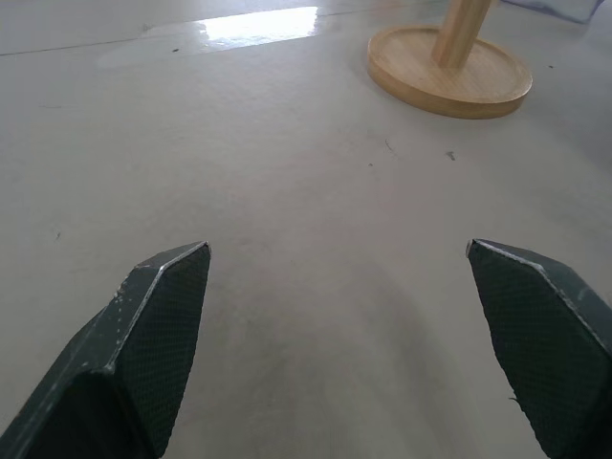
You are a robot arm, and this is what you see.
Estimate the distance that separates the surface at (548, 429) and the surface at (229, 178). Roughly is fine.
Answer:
~150 millimeters
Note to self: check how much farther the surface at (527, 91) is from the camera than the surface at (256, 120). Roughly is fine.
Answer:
~43 millimeters
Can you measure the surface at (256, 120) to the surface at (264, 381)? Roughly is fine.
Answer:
~148 millimeters
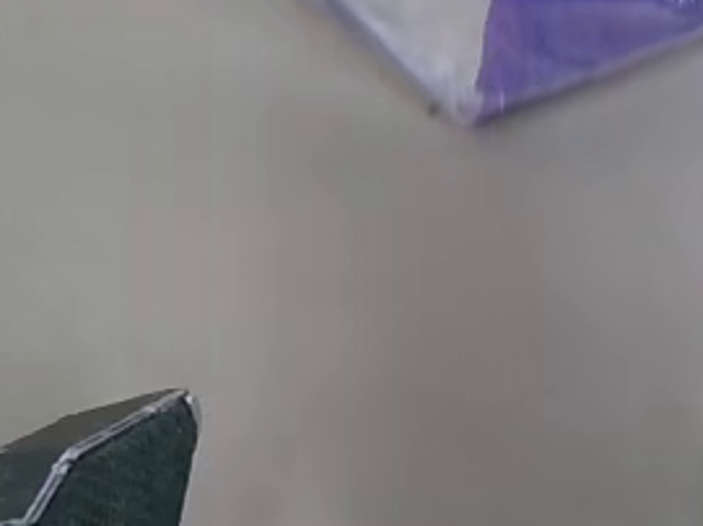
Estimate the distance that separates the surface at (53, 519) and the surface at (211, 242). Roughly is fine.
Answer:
~88 millimeters
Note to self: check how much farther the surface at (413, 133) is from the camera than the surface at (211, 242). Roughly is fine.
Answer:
~28 millimeters
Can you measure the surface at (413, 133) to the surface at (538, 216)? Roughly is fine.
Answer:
~29 millimeters
